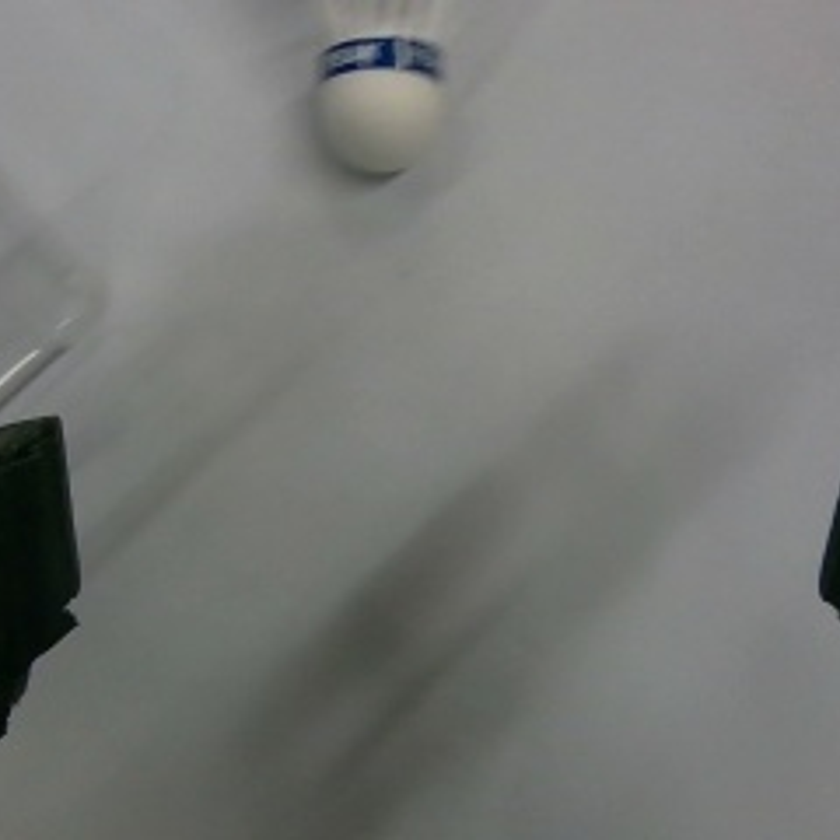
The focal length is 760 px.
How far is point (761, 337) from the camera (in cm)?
17.0
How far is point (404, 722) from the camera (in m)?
0.155
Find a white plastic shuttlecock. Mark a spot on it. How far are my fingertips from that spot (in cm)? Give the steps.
Where the fingertips would meet: at (443, 471), depth ≈ 11.4 cm
White plastic shuttlecock: at (379, 96), depth ≈ 15.0 cm
Ahead = object depth - fingertip depth = 15.0 - 11.4 = 3.6 cm
Right of the fingertips ≈ -0.9 cm
Down from the fingertips ≈ -7.2 cm
Straight-line distance = √(ahead² + right² + down²) = √(3.6² + (-0.9)² + (-7.2)²) = 8.1 cm
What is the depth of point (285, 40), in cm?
17.7
